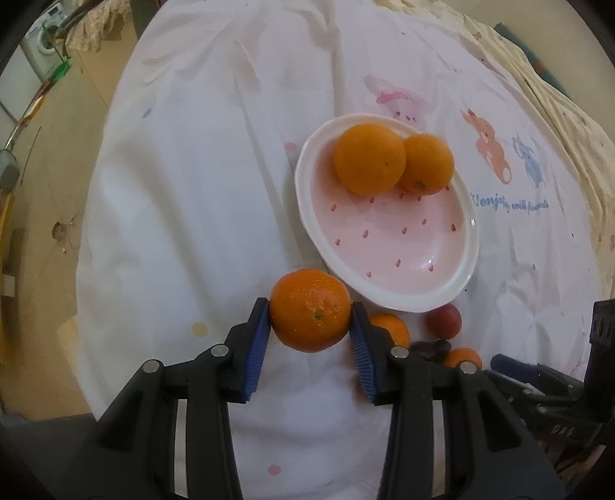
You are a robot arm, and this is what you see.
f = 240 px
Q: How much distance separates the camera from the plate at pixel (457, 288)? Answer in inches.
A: around 7.2 in
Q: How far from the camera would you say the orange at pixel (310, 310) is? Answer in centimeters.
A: around 10.3 cm
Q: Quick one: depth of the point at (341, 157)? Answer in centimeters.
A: around 18.0 cm
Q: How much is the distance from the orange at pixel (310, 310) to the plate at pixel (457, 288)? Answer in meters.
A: around 0.156 m
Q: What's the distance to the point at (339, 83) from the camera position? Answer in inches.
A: around 9.0 in
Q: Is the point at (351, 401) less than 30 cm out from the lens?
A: yes
